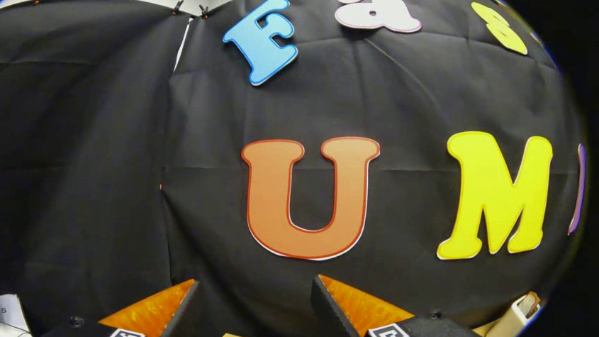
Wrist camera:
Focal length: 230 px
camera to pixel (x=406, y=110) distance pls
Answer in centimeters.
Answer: 39.9 cm.
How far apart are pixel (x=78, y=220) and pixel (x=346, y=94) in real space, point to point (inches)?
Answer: 29.8 in.
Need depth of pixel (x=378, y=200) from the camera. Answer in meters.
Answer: 0.410 m.
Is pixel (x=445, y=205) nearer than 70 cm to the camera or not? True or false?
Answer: True.
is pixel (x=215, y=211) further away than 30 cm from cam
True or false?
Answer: True.
